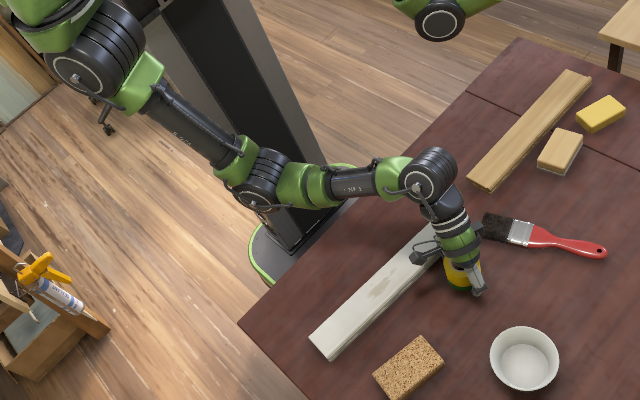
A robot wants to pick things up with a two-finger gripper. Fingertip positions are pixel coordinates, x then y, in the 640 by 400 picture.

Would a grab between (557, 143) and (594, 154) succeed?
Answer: No

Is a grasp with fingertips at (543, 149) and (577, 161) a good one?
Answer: Yes

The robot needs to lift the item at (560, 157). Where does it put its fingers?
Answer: [[542, 146], [578, 164]]

